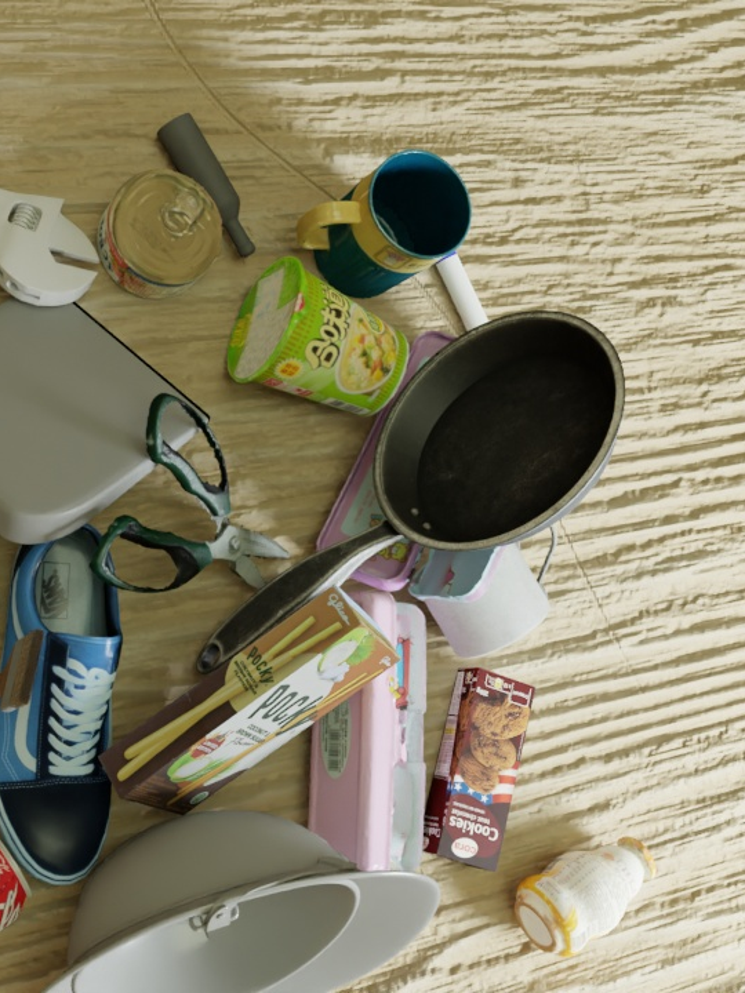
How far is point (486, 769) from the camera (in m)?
0.937
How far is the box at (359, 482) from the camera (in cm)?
93.5
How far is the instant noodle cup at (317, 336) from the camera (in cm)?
93.3
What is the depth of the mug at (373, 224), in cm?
94.8
